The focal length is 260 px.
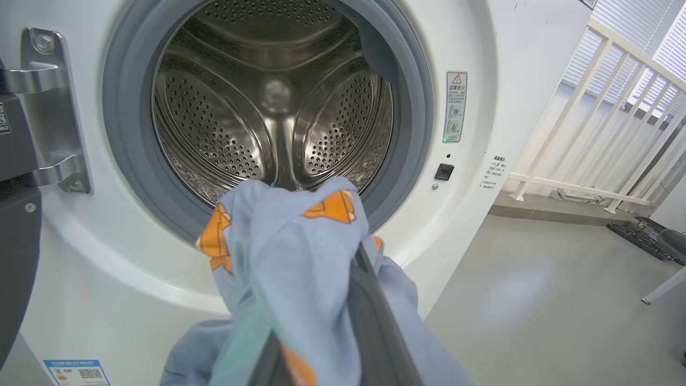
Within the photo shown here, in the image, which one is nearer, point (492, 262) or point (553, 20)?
point (553, 20)

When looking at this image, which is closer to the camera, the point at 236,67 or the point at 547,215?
the point at 236,67

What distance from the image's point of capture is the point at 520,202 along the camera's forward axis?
147.1 cm

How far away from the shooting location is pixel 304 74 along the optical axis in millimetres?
541

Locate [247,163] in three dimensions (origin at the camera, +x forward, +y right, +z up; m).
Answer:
(0.612, -0.221, 0.053)

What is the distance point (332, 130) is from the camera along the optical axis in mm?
630

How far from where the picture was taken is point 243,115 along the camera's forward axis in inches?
22.13

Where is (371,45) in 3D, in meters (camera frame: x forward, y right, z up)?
(0.294, 0.033, 0.159)

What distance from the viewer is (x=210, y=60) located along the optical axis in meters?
0.49

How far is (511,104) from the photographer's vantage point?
0.966 feet

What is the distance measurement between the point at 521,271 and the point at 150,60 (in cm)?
124.0

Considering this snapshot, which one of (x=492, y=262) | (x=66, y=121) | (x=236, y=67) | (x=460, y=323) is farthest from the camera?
(x=492, y=262)

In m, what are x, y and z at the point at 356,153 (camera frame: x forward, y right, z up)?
(0.665, 0.035, 0.083)

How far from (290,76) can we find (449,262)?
459 millimetres

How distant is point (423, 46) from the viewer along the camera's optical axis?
25.9cm

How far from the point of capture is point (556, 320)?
798 millimetres

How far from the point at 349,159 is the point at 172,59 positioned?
0.42 m

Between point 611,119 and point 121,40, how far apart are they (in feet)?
6.59

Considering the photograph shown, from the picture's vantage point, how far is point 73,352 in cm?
31.9

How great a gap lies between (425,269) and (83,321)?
45.5cm

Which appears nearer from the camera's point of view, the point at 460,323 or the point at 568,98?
the point at 460,323

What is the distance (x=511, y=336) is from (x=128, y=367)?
0.87 meters

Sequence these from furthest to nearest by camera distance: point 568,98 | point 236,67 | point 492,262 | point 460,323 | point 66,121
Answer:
point 568,98
point 492,262
point 460,323
point 236,67
point 66,121
